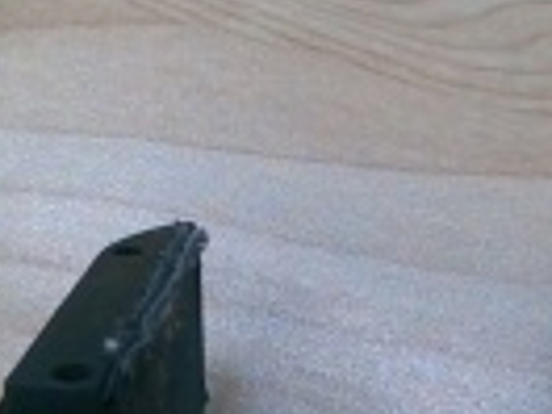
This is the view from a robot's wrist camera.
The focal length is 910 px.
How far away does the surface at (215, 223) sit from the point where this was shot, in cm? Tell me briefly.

Roughly 12.1 centimetres.

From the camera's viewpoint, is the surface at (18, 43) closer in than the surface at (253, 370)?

no

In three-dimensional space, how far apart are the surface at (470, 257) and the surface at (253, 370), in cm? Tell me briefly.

I'd say 3.2 centimetres.

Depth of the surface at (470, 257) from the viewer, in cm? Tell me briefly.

About 11.6 centimetres.

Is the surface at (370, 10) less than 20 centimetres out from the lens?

yes

